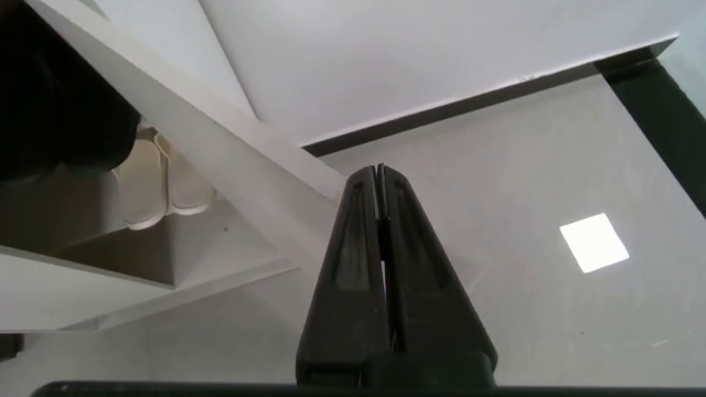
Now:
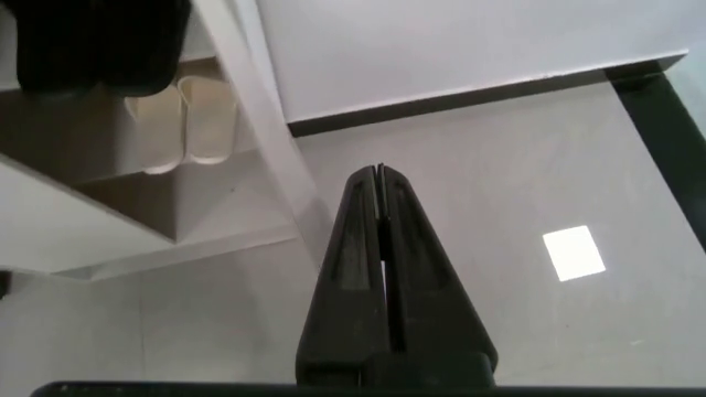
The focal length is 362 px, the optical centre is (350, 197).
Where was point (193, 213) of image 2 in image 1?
[189, 257]
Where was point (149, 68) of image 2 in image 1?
[106, 144]
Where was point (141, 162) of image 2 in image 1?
[126, 219]
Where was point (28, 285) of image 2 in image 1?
[38, 341]
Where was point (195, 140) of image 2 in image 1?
[177, 192]
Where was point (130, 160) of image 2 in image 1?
[116, 219]
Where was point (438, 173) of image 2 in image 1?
[433, 187]
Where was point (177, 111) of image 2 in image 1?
[157, 166]
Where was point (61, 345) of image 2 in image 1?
out of view
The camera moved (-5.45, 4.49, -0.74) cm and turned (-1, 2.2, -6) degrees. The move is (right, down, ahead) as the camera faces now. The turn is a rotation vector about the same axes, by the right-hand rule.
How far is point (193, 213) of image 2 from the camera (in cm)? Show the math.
Same point in image 1: (189, 257)
Lens distortion: small
Without the rotation = (189, 257) rotated by (1, -2.2, 6) degrees = (167, 233)
Disparity in x = 167 - 193 = -26 px
Pixels from centre = 167 - 350 = -183 px
Depth = (focal length * move right - pixels from centre * move ahead) / disparity = (362 * (-5.45) - (-183) * (-0.74)) / (-26) = (-1972.9 - 135.42) / (-26) = -2108.32 / (-26) = 81.1 cm
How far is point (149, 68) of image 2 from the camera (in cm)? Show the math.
Same point in image 1: (106, 144)
Lens distortion: small
Without the rotation = (106, 144) rotated by (1, -2.2, 6) degrees = (92, 109)
Disparity in x = 92 - 149 = -57 px
Pixels from centre = 92 - 350 = -258 px
Depth = (focal length * move right - pixels from centre * move ahead) / disparity = (362 * (-5.45) - (-258) * (-0.74)) / (-57) = (-1972.9 - 190.92) / (-57) = -2163.82 / (-57) = 38.0 cm
